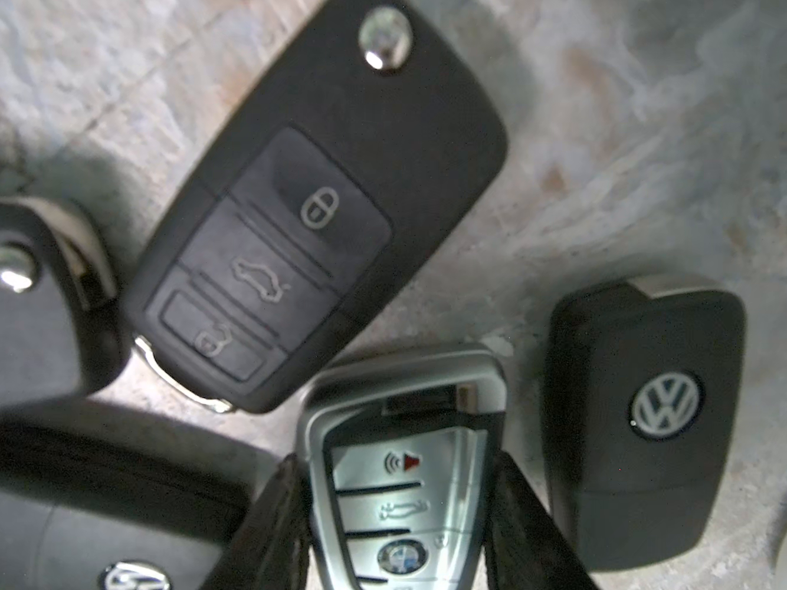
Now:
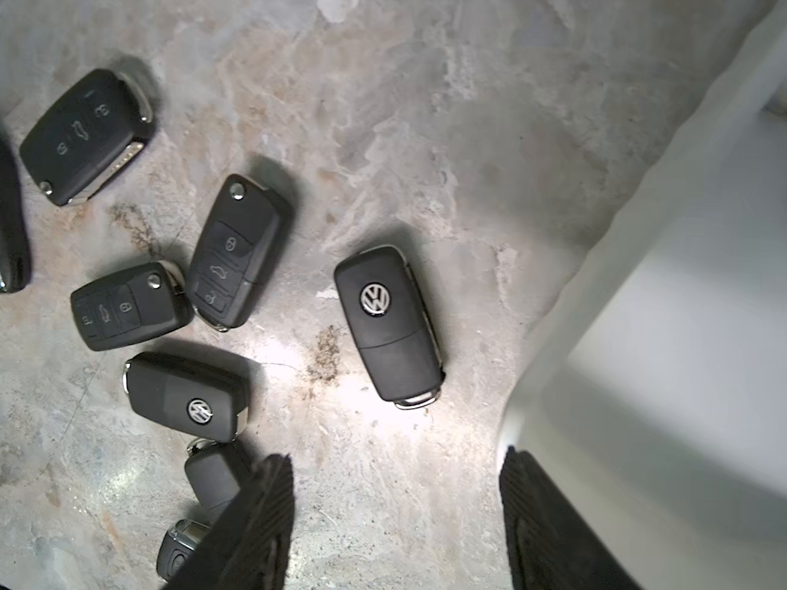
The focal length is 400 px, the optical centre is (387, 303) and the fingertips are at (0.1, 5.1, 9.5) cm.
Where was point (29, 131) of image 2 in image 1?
out of view
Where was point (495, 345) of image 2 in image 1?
[758, 465]
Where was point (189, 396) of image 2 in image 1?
[108, 555]
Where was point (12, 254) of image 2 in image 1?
out of view
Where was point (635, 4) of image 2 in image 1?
out of view
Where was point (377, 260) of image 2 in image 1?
[704, 322]
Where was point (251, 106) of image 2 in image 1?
out of view
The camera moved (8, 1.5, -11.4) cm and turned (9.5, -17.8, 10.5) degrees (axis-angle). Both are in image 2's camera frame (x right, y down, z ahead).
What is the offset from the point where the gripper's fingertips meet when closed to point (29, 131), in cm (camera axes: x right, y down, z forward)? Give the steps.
Same point in image 1: out of view, so can't triangulate
Depth ~ 18.8 cm
Right of the camera ~ -17.0 cm
Down from the camera ~ -7.6 cm
Offset = (right, down, depth) - fingertips = (-17.0, -7.6, 18.8) - (0.1, 5.1, 9.5) = (-17.1, -12.7, 9.3) cm
Is that point where the fingertips would close? no
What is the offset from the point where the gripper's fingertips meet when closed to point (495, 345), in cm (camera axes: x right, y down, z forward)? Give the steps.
Same point in image 1: (758, 465)
Lens distortion: small
Without the rotation = (758, 465) rotated by (-9.5, 17.8, -10.5) degrees = (1225, 529)
Parallax in x = 1225 - 495 = 730 px
Pixels from centre = 1225 - 387 = 838 px
Depth = (focal length * move right - pixels from centre * move ahead) / parallax = (400 * 8 - 838 * (-11.4)) / 730 = (3200 - (-9553.2)) / 730 = 12753.2 / 730 = 17.5 cm
Right of the camera = (x - centre x) * depth / focal length = (495 - 387) * 17.5 / 400 = 4.7 cm
Down from the camera = (y - centre y) * depth / focal length = (345 - 303) * 17.5 / 400 = 1.8 cm
Offset = (right, down, depth) - fingertips = (4.7, 1.8, 17.5) - (0.1, 5.1, 9.5) = (4.6, -3.3, 8.0) cm
Is that point where the fingertips would close? no
